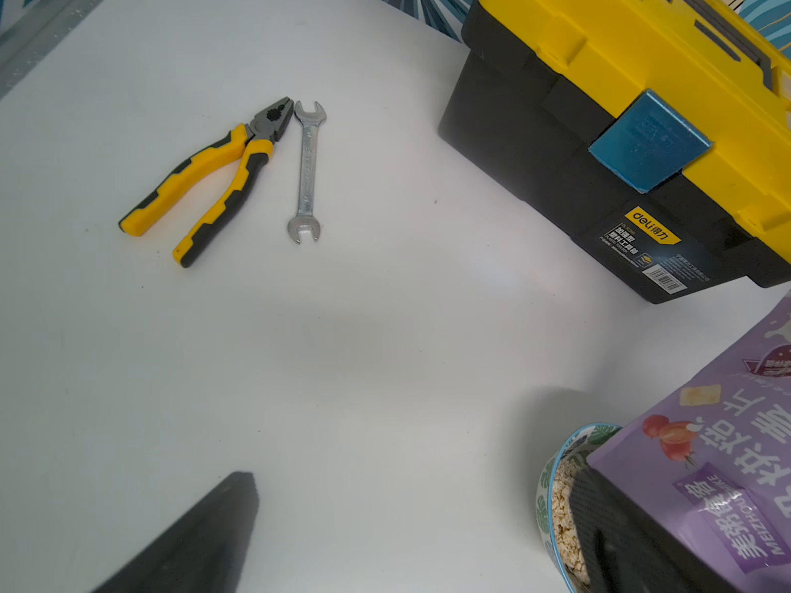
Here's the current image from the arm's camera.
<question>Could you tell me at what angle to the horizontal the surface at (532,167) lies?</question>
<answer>84 deg</answer>
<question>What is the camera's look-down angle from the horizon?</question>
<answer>63 deg</answer>
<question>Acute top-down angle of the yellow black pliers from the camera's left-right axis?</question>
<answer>62 deg</answer>
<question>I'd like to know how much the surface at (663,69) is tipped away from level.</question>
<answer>76 deg</answer>
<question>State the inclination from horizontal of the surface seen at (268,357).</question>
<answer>0 deg</answer>
